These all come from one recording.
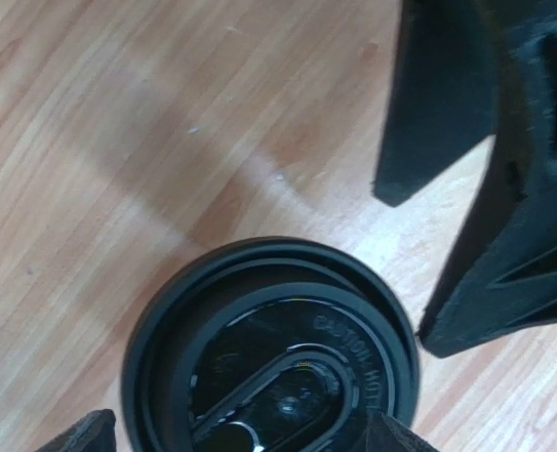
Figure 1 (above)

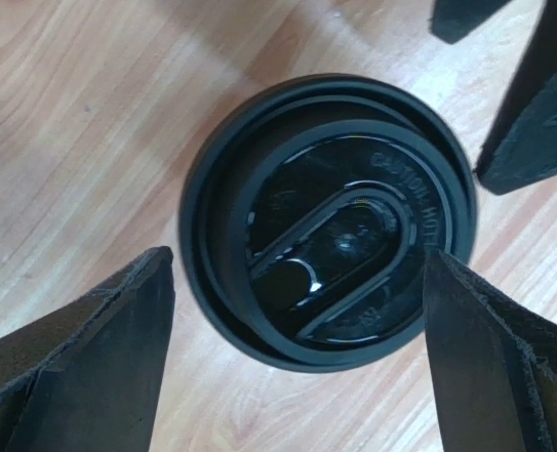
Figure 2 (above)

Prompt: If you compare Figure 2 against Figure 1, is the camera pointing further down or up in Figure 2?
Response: Down

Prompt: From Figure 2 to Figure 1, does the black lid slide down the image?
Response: Yes

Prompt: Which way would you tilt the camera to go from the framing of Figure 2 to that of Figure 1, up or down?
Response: Up

